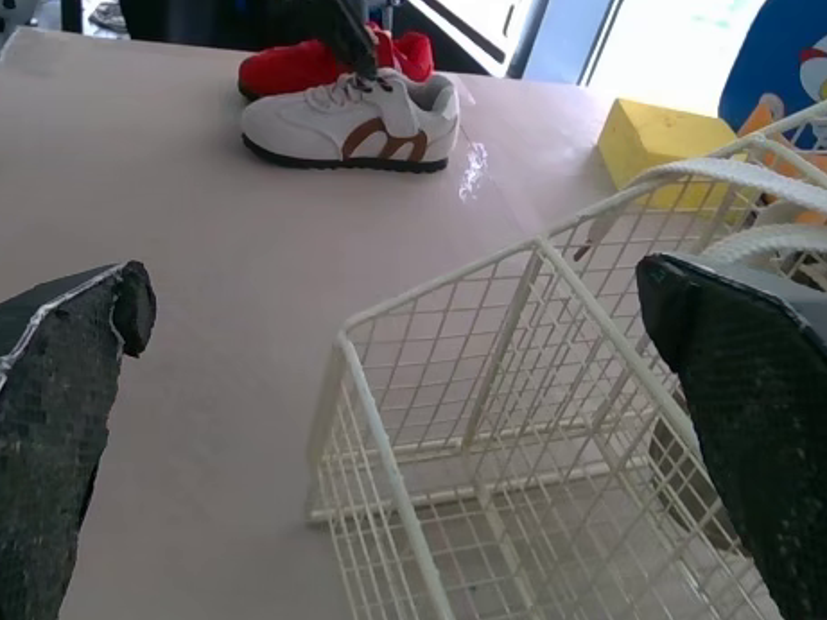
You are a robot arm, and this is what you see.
- The white shoe near 397,124 less wide than 0.1 m?
- Yes.
- How long is it, the white shoe near 397,124?
- Probably 0.158 m.
- how far away is the white shoe near 397,124 from the red shoe near 278,74
- I'd say 0.117 m.
- How far is the red shoe near 278,74 from me, looking through this camera?
- 0.564 m from the camera.
